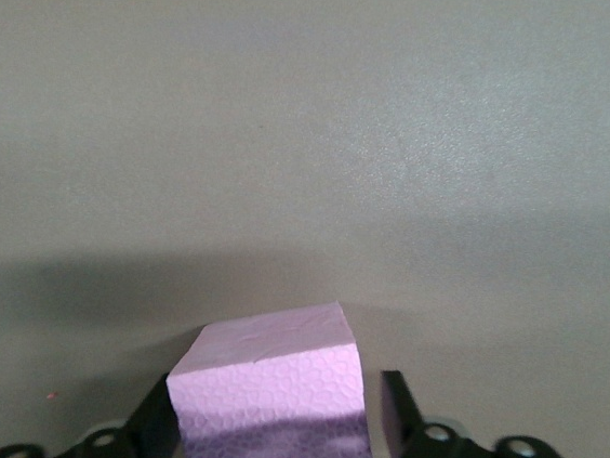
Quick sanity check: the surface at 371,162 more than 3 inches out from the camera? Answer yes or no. yes
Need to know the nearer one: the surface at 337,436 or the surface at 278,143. the surface at 337,436
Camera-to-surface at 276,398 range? 5.0 inches
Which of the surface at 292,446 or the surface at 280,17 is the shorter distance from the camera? the surface at 292,446
